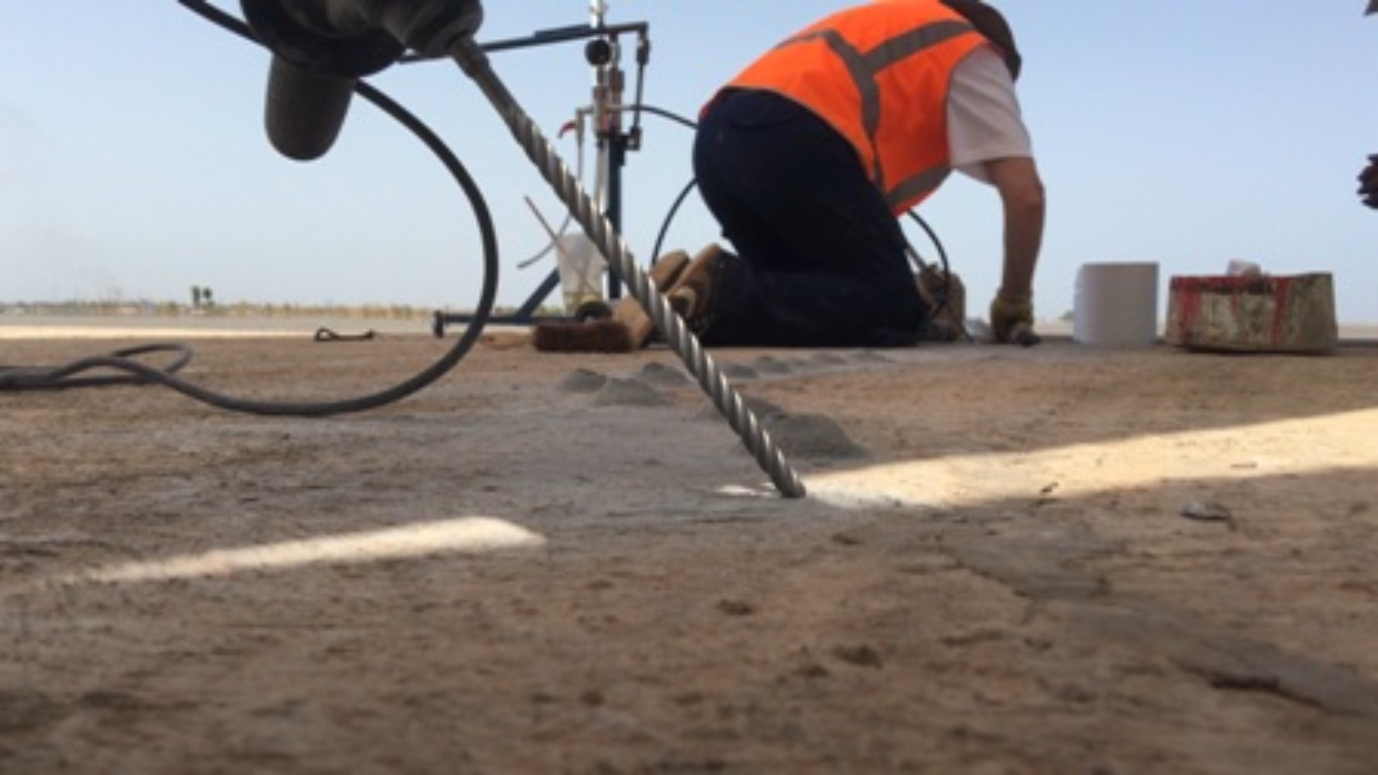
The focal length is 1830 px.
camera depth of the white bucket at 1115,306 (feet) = 14.3
